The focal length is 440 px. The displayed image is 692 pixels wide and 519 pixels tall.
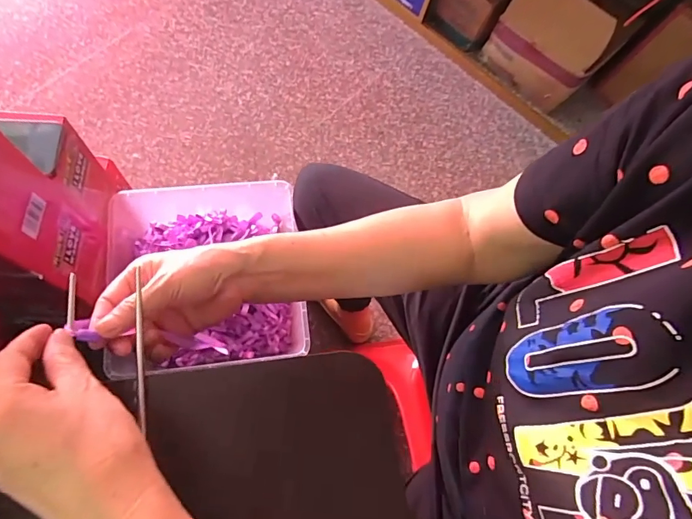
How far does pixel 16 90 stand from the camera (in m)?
1.22

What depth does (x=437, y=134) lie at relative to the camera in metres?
1.36

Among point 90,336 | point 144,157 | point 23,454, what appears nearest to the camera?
point 23,454

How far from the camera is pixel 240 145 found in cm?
123.4

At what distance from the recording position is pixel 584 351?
0.26 metres

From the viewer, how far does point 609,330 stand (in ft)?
0.79

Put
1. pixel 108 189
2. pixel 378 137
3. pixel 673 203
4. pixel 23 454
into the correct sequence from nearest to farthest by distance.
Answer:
pixel 23 454, pixel 673 203, pixel 108 189, pixel 378 137

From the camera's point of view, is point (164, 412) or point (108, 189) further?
point (108, 189)

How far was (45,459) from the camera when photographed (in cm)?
19.9

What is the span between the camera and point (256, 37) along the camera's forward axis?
1.40 meters

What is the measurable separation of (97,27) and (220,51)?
415mm

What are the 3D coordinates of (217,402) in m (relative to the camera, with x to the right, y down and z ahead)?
(-0.099, 0.110, 0.328)

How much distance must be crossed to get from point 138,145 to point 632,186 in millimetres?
1242

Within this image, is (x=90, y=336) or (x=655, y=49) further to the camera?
(x=655, y=49)

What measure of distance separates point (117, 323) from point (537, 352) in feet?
0.94

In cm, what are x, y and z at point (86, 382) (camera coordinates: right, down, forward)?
(-14.7, 7.0, 23.6)

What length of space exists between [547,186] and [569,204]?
0.072 feet

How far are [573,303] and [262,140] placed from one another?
1106 millimetres

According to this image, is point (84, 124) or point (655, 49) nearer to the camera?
point (84, 124)

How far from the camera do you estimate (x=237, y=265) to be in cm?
34.8

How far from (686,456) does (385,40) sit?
58.94 inches

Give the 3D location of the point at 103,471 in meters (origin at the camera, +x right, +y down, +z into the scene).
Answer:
(-0.117, 0.103, 0.203)

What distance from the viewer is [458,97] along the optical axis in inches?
56.63
